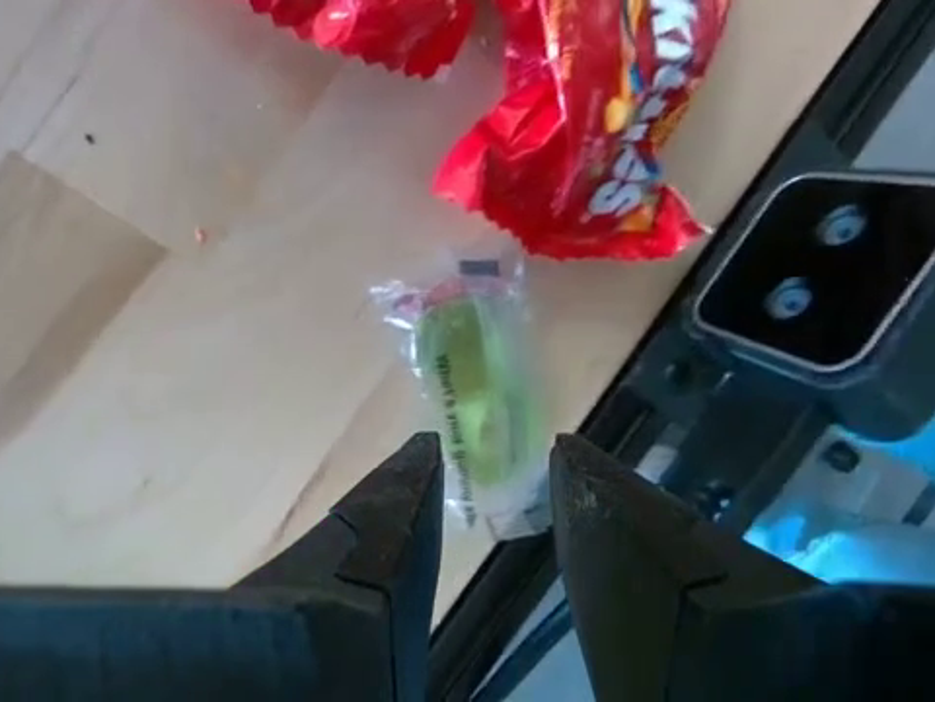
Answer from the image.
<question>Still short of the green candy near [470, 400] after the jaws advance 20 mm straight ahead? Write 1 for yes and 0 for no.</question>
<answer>1</answer>
